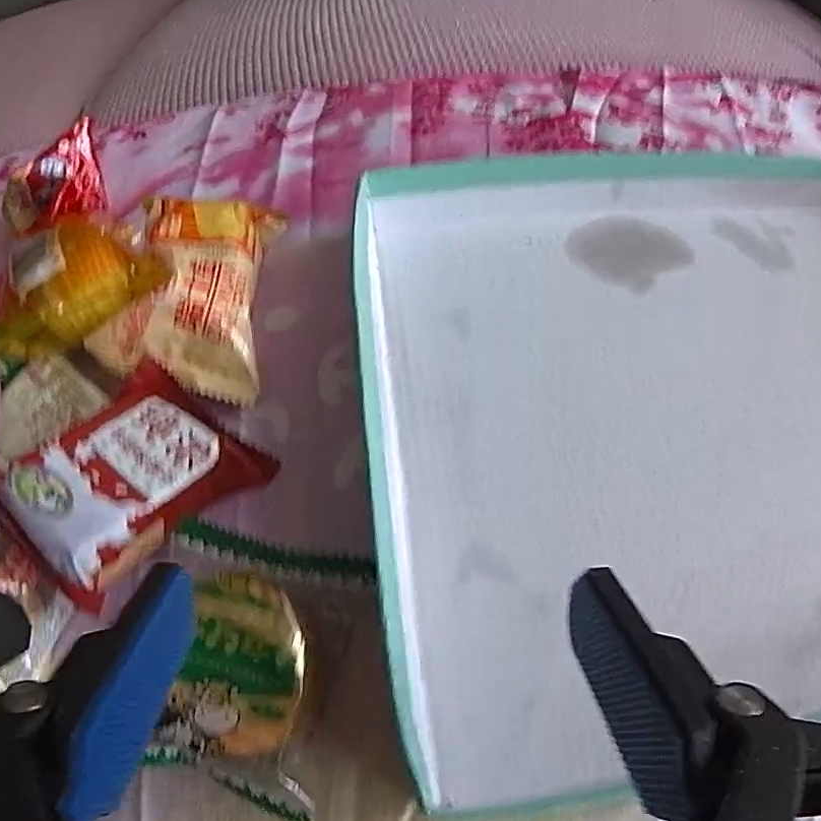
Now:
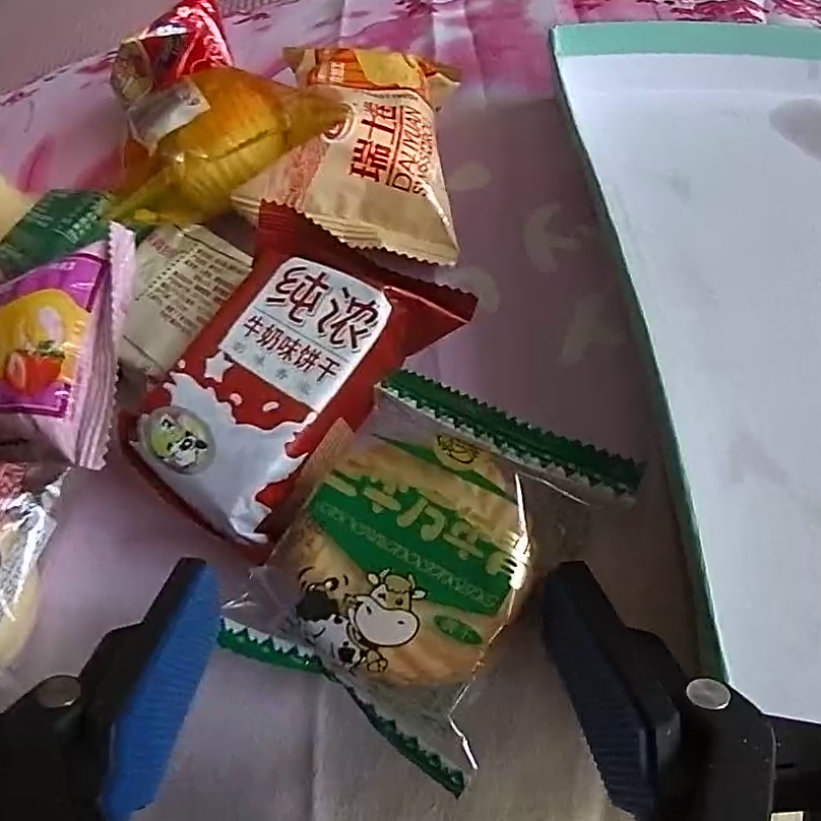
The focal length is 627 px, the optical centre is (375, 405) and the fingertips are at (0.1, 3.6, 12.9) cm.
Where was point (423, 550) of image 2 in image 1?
[228, 661]
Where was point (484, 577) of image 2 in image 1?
[276, 671]
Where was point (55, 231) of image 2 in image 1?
out of view
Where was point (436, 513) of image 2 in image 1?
[231, 633]
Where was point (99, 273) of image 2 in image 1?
out of view
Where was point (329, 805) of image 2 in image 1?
[153, 819]
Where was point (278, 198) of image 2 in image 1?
[119, 345]
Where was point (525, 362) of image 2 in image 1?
[304, 488]
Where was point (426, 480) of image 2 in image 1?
[218, 609]
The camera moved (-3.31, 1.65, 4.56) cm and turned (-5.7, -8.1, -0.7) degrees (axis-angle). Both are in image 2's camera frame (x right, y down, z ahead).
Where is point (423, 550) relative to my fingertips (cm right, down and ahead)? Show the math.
In image 1: (228, 661)
Lens distortion: too large to triangulate
Depth: about 11.7 cm
Right of the camera = (x - centre x) * depth / focal length = (423 - 375) * 11.7 / 627 = 0.9 cm
Down from the camera = (y - centre y) * depth / focal length = (550 - 405) * 11.7 / 627 = 2.7 cm
Offset = (right, down, depth) - fingertips = (0.9, 2.7, 11.7) - (0.1, 3.6, 12.9) = (0.8, -0.9, -1.2) cm
Between the fingers? maybe
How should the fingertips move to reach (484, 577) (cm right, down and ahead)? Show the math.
In image 1: (276, 671)
Lens distortion: too large to triangulate
Depth: about 11.2 cm
Right of the camera = (x - centre x) * depth / focal length = (484 - 375) * 11.2 / 627 = 1.9 cm
Down from the camera = (y - centre y) * depth / focal length = (577 - 405) * 11.2 / 627 = 3.1 cm
Offset = (right, down, depth) - fingertips = (1.9, 3.1, 11.2) - (0.1, 3.6, 12.9) = (1.8, -0.5, -1.7) cm
Between the fingers? yes
